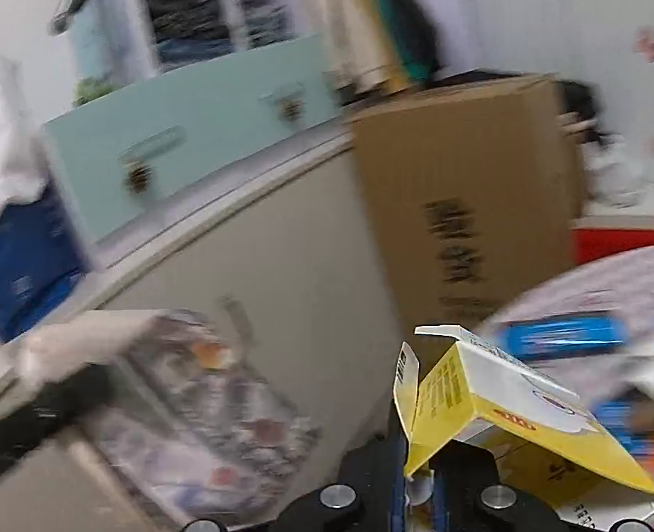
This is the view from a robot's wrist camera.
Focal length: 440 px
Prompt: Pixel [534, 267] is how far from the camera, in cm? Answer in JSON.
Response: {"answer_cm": 90.2}

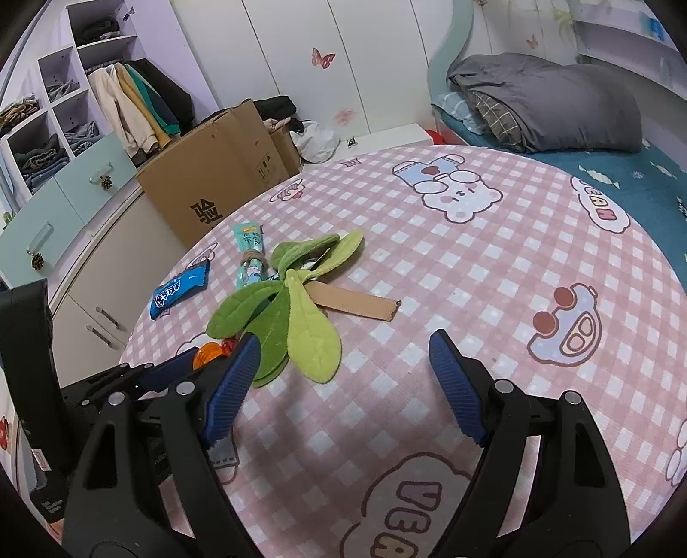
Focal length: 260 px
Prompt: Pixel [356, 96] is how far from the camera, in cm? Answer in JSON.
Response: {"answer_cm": 120.1}

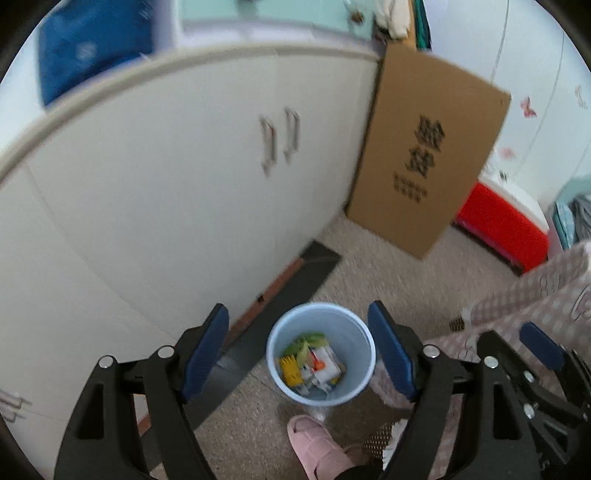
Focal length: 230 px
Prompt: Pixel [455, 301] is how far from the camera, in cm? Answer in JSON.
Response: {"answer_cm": 83.6}

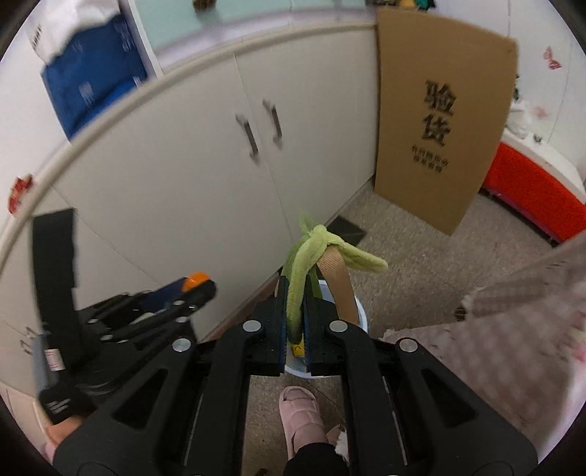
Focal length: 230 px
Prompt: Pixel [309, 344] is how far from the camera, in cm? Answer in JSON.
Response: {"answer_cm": 7.4}

